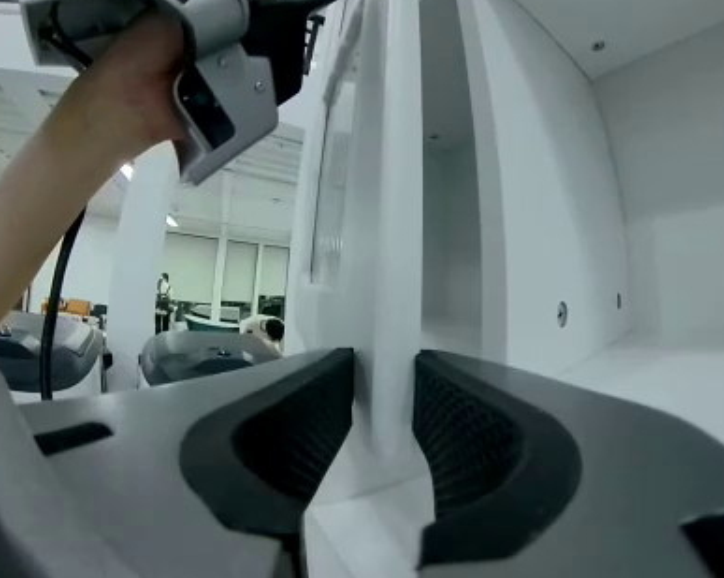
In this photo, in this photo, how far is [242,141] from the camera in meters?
0.122

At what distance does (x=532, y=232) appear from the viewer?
0.136 metres

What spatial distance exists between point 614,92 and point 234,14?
38.3 centimetres

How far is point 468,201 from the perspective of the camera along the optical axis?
42.3 centimetres

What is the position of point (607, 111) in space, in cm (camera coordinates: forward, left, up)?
(21.3, -28.5, 18.9)

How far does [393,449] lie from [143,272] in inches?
67.81

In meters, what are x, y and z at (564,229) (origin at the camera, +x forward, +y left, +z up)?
(0.156, -0.132, 0.034)

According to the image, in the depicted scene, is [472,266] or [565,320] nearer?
[565,320]

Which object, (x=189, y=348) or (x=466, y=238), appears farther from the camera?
(x=189, y=348)

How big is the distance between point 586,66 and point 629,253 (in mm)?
222

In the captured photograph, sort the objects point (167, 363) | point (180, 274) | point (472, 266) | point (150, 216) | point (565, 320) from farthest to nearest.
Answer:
point (180, 274), point (150, 216), point (167, 363), point (472, 266), point (565, 320)

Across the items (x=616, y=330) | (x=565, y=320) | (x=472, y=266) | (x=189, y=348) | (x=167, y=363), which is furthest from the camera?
(x=189, y=348)

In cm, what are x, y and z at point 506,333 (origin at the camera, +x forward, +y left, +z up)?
(13.0, -6.9, -2.4)

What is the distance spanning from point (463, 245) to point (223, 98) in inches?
15.95

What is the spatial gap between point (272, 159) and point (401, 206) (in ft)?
9.138

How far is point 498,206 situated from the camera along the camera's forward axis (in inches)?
4.93

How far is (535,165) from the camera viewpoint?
141mm

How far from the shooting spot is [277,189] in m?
3.104

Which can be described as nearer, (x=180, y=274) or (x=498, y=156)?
(x=498, y=156)

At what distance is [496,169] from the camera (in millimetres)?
124

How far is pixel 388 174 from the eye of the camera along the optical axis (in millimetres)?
108

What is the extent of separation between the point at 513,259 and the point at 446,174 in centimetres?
39.0

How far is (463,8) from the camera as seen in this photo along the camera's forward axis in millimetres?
122
